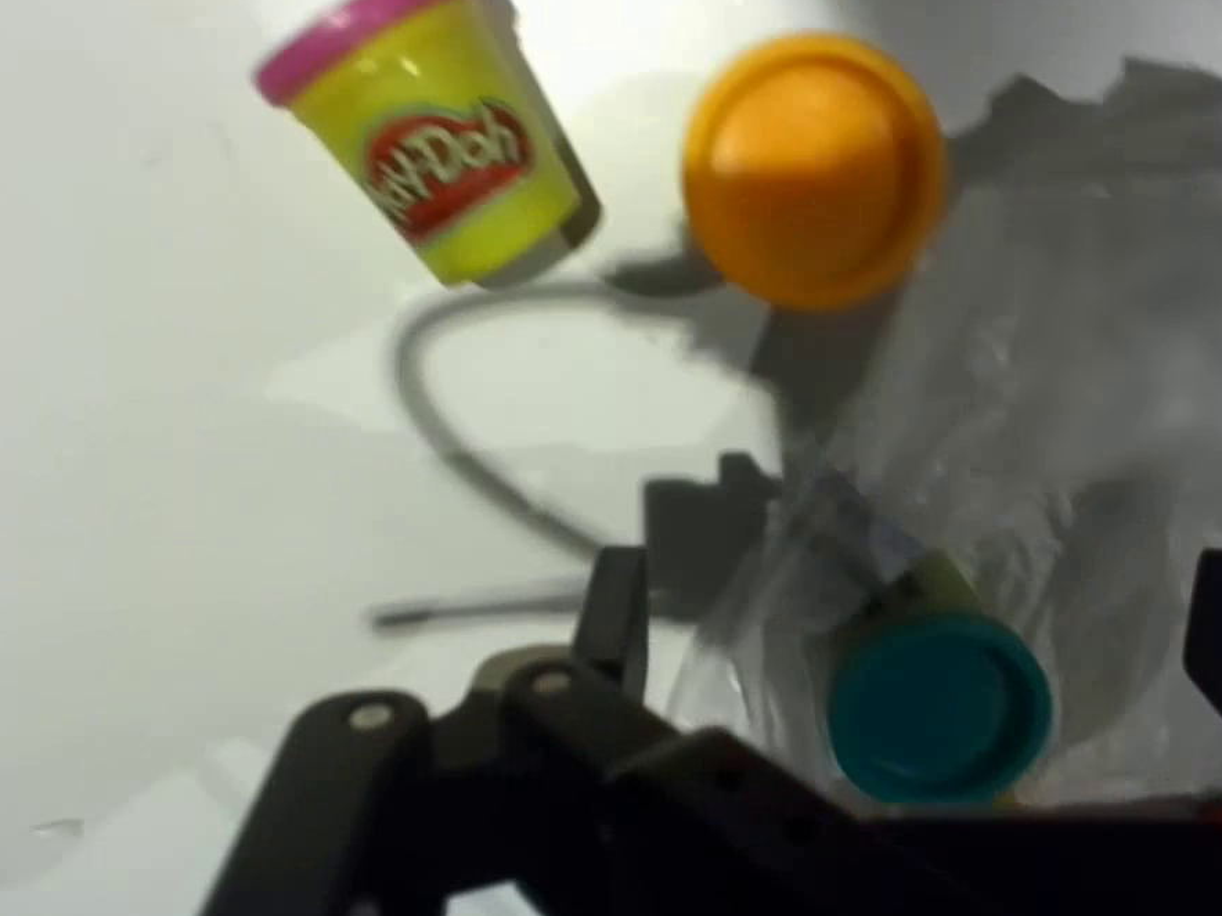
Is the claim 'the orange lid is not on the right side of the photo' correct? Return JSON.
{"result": "no"}
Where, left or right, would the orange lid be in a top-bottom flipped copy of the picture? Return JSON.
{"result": "right"}
